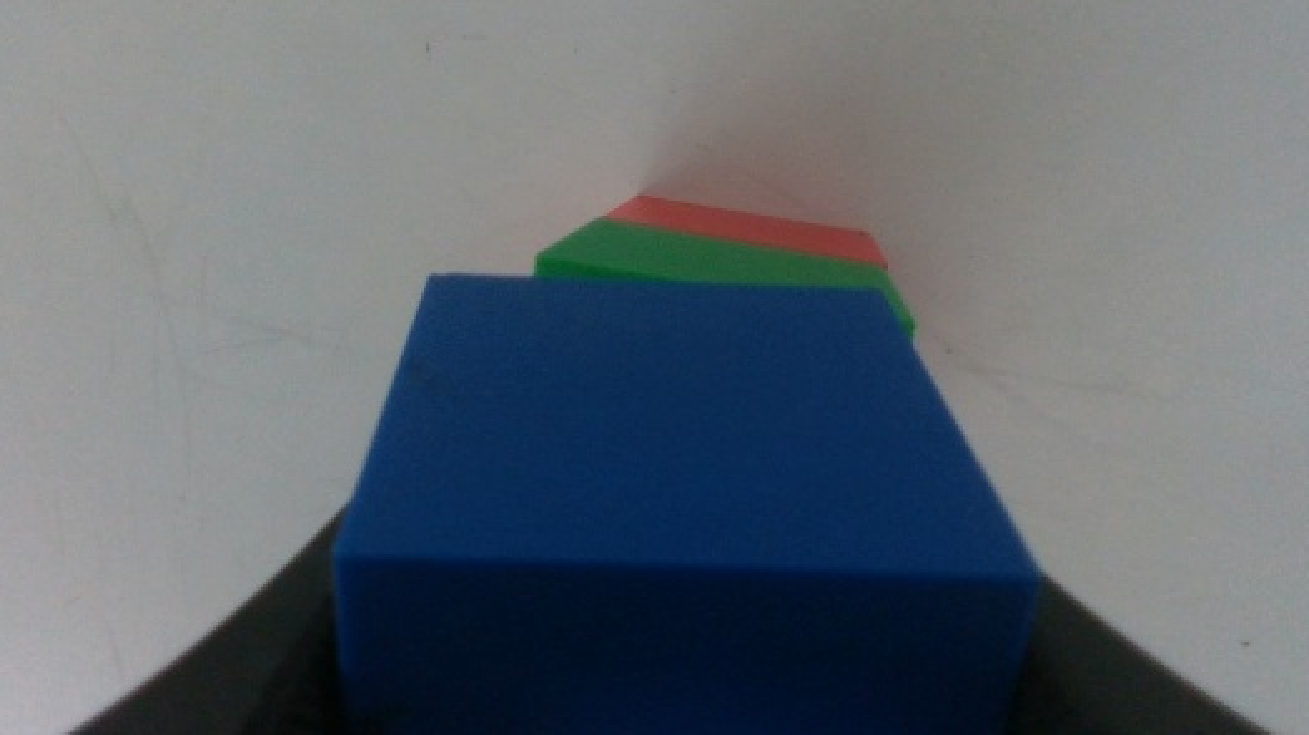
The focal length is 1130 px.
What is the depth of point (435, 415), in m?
0.100
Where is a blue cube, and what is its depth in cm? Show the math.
Position in the image: (678, 540)
Edge pixels: (352, 506), (999, 506)
Span in pixels = 999 - 352 = 647 px
Physical span ≈ 5.4 cm
Distance from the camera = focal length * physical span / span in pixels = 1130 * 5.4 / 647 = 9.4 cm
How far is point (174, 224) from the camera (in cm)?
27.0
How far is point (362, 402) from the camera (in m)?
0.271
